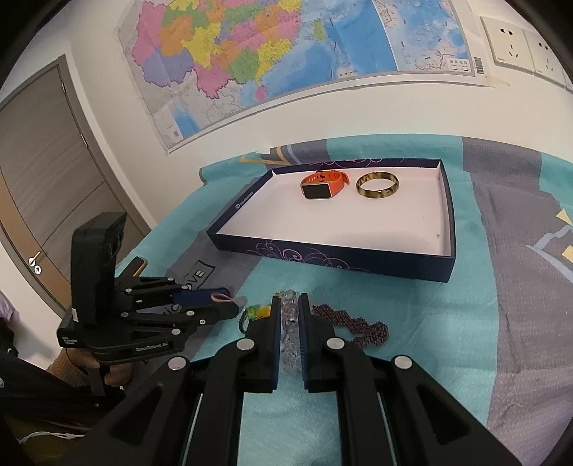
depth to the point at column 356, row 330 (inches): 6
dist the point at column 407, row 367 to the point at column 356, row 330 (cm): 10
